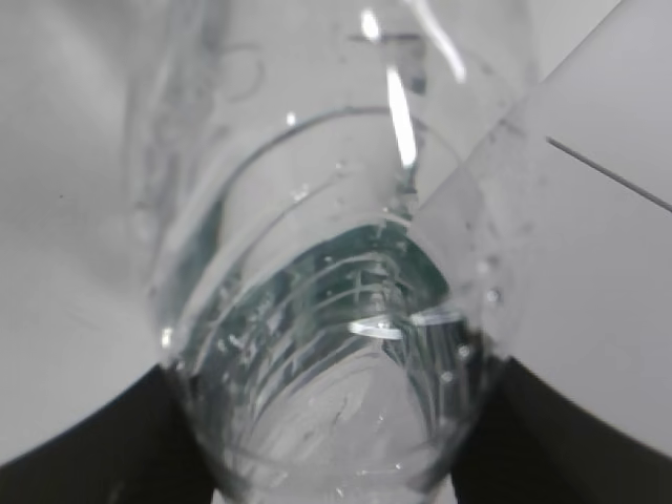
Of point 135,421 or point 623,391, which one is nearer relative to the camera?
point 135,421

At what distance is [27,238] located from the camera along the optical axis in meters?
0.212

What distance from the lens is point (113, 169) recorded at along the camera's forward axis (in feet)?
0.731

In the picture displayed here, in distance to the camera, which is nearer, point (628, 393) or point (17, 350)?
point (17, 350)

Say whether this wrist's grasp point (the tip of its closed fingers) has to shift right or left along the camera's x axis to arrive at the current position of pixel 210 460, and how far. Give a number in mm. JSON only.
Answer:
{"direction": "left", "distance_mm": 23}

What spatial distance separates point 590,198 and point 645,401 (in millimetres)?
176

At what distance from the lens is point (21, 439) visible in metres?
0.276

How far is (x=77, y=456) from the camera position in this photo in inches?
2.61

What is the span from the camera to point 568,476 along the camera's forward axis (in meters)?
0.060

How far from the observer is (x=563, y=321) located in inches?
16.64

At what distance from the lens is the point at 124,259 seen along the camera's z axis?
25.7 centimetres

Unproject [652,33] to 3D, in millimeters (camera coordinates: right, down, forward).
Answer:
(327, -208, 539)

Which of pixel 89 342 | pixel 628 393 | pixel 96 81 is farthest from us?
pixel 628 393

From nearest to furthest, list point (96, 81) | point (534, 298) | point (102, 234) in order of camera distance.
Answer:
point (96, 81) → point (102, 234) → point (534, 298)

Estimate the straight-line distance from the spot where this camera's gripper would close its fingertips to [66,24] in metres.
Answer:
0.144

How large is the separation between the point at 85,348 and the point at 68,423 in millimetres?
59

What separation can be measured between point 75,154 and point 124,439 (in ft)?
0.544

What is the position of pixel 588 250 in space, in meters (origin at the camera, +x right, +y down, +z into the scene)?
(0.215, 0.015, 0.446)

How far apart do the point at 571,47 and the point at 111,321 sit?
1.683 feet

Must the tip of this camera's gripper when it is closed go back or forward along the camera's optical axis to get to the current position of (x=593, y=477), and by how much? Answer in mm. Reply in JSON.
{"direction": "back", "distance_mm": 61}

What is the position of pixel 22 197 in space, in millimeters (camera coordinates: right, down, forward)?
(-122, -13, 200)

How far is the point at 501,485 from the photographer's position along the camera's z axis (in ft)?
0.250

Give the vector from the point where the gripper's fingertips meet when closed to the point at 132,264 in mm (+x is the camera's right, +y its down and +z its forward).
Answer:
(-103, -10, 142)

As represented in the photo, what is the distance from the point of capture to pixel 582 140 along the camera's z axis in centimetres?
49.6
